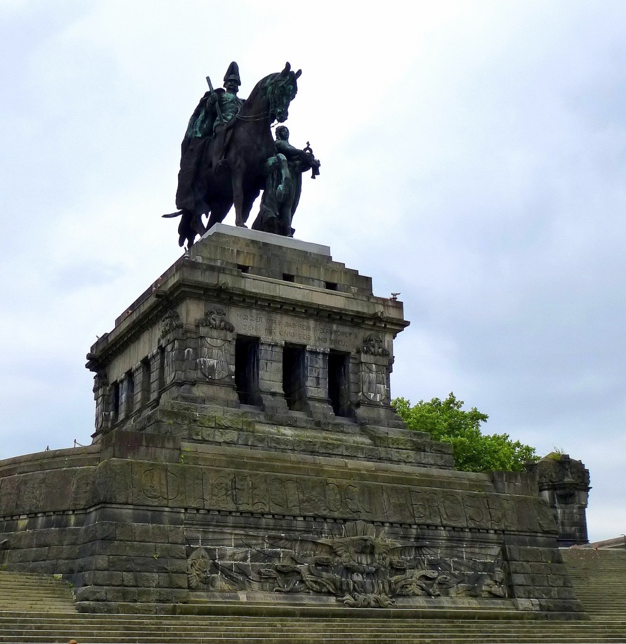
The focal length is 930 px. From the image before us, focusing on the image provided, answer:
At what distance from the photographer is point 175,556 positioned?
21.1m

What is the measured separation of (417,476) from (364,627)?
6.16 m

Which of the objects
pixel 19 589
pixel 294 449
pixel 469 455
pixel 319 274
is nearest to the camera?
pixel 19 589

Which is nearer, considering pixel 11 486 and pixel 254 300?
pixel 11 486

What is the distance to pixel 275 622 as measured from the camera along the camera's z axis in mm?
20031

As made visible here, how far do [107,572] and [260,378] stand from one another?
9.97 metres

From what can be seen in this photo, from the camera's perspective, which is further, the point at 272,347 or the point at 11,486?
the point at 272,347

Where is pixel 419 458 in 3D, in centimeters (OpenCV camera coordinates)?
(334, 426, 2914)

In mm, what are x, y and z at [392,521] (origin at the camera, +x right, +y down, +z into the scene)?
(2059, 5188, 24219)

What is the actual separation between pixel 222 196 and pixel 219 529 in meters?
15.8

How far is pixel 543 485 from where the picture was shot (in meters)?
37.9

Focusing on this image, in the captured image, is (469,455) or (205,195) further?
(469,455)

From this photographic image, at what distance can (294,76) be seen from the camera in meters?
32.6

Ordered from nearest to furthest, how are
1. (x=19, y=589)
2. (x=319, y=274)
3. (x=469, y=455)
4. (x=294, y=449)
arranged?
(x=19, y=589), (x=294, y=449), (x=319, y=274), (x=469, y=455)

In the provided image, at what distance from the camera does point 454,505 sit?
25.4 meters

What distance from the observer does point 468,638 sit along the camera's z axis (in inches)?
826

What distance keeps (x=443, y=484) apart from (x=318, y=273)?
30.3ft

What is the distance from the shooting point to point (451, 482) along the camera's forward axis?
26203 mm

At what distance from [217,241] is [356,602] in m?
13.2

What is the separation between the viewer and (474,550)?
25.2 meters

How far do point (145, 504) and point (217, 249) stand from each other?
11.2m

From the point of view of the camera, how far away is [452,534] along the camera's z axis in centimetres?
2503

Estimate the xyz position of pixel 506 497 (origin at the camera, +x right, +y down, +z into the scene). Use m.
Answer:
(5.52, 4.99, 26.58)
